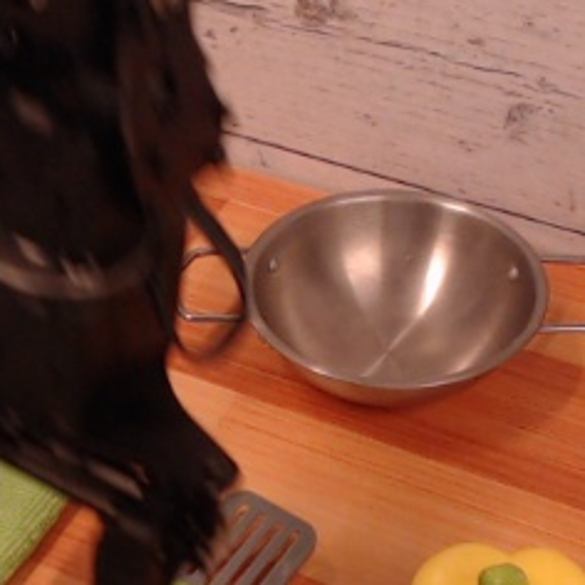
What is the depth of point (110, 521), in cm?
35.5
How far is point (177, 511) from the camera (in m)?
0.36
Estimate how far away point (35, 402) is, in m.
0.35
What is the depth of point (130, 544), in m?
0.35
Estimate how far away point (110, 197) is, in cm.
31.8
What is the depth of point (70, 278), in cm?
32.0
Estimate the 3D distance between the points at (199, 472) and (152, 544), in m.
0.02
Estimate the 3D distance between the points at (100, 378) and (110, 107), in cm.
6.9
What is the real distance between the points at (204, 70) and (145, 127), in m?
0.04
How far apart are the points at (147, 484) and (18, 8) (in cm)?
13.3
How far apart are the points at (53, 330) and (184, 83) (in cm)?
6.4
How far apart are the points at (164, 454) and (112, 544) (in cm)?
2.7
